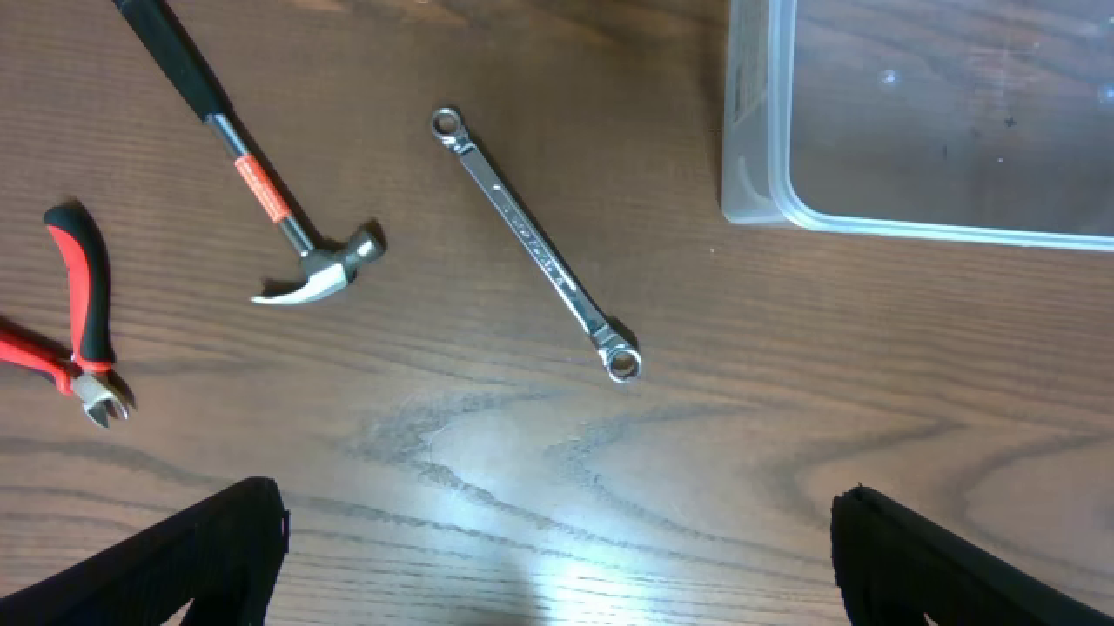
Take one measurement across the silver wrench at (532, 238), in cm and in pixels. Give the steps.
Actual span ~ 17.0 cm
Edge pixels: (438, 109), (634, 378)
Span in the image = sqrt((634 - 438)**2 + (378 - 109)**2) = 333 px
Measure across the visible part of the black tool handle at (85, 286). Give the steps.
Actual span ~ 8.5 cm
Edge pixels: (68, 204), (104, 371)
Span in the image = sqrt((104 - 68)**2 + (371 - 204)**2) = 171 px
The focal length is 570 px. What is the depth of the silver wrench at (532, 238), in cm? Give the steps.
Depth = focal length * actual span / span in the image = 570 * 17.0 / 333 = 29.1 cm
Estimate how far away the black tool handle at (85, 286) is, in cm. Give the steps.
Depth = focal length * actual span / span in the image = 570 * 8.5 / 171 = 28.3 cm
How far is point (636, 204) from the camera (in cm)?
29.2
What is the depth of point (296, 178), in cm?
28.5
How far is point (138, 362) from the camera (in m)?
0.286
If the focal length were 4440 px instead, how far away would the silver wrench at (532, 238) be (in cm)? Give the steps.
Depth = focal length * actual span / span in the image = 4440 * 17.0 / 333 = 226.7 cm
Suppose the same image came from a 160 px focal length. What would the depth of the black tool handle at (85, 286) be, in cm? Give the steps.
Depth = focal length * actual span / span in the image = 160 * 8.5 / 171 = 8.0 cm
